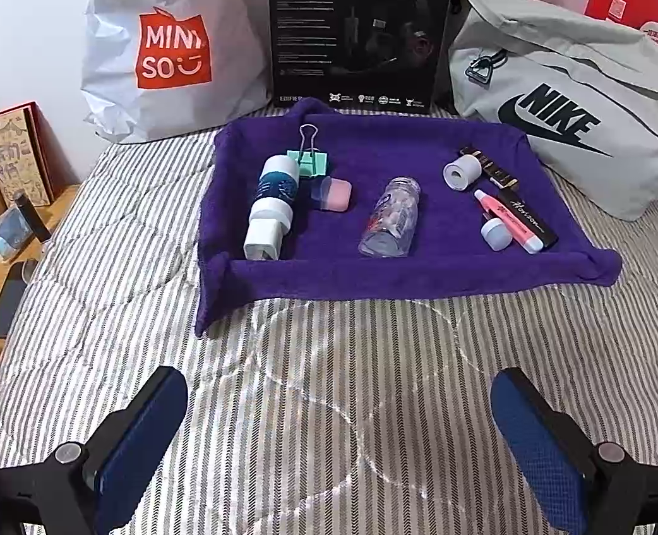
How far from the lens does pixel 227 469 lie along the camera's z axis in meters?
0.222

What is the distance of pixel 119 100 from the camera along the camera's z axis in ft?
1.266

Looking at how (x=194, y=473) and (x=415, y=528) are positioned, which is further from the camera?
(x=194, y=473)

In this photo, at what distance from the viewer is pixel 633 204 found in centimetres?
34.8

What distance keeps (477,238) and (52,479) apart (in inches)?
13.87

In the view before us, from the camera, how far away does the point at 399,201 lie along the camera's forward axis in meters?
0.320

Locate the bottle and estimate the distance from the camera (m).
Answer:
(391,216), 0.309 m

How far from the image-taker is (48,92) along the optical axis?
1.716 ft

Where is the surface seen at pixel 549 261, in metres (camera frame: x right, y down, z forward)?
(0.182, -0.004, 0.284)

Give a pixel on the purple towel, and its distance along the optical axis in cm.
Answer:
(408, 269), 28.1 cm

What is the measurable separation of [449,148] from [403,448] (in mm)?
332

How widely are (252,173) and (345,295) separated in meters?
0.173

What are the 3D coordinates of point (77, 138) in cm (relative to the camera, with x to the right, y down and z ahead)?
(-48.9, -24.7, 60.8)

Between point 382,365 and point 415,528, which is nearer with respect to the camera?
point 415,528

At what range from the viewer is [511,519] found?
19.4 cm

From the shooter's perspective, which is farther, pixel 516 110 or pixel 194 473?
pixel 516 110

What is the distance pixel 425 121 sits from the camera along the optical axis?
1.343 feet

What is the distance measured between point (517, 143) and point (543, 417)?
1.303ft

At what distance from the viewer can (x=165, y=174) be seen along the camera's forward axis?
0.406 metres

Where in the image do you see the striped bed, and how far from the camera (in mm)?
(345,392), 259 mm
